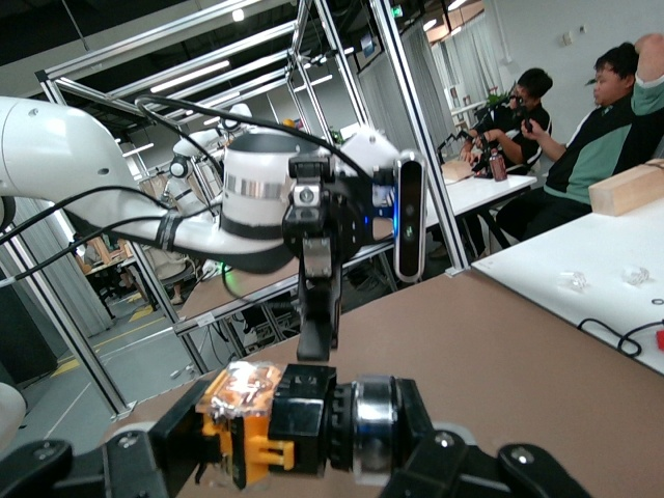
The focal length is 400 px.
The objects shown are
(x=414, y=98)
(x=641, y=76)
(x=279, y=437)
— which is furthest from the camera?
(x=641, y=76)

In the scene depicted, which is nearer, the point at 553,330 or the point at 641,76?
the point at 553,330

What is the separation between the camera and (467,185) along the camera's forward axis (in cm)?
230.3

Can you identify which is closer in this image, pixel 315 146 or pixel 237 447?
pixel 237 447

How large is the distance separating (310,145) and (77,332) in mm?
1167

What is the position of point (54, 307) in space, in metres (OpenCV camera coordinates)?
(-0.813, 0.165, 1.154)

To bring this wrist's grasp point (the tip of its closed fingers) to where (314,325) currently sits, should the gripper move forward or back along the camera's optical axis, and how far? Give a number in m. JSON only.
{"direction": "forward", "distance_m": 0.177}

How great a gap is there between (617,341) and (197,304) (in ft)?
5.819

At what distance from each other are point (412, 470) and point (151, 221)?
15.58 inches

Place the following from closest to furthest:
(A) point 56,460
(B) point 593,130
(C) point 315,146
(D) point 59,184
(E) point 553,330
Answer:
(A) point 56,460 < (C) point 315,146 < (D) point 59,184 < (E) point 553,330 < (B) point 593,130

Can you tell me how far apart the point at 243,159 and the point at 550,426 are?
2.041 feet

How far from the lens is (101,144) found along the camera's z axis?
41.1cm

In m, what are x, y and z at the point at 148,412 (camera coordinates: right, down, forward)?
(-0.541, 0.471, 1.161)

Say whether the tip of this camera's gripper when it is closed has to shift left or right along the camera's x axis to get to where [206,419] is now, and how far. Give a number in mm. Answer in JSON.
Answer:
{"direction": "left", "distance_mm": 30}

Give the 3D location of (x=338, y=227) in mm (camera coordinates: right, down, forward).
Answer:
(3, -18, 321)

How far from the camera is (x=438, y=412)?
2.468ft

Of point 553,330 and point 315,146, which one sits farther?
point 553,330

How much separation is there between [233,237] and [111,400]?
1.124 m

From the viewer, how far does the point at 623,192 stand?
1.206 m

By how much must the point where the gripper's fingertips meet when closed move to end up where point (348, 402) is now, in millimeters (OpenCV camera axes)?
(15, -11, -34)

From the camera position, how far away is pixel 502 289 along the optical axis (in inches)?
42.44

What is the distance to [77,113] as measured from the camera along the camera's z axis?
41.7cm

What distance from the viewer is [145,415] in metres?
1.156

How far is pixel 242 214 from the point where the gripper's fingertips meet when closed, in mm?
258

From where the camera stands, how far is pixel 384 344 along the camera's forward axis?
1.037 m

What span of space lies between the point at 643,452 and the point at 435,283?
0.745 metres

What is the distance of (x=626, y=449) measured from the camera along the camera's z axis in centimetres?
55.7
